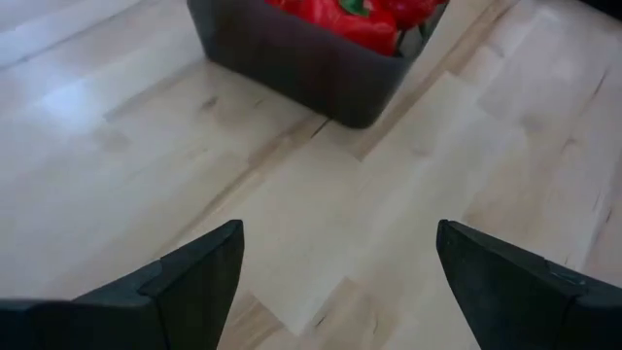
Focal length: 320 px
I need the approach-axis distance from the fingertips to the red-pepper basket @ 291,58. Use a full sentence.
Counting only the direction the gripper points, the red-pepper basket @ 291,58 is ahead of the jaw tips by 15.5 centimetres.

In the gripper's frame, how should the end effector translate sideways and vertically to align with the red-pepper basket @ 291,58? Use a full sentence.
Aligning the claw with the red-pepper basket @ 291,58 in the gripper's frame takes 2.8 centimetres left and 5.9 centimetres up.

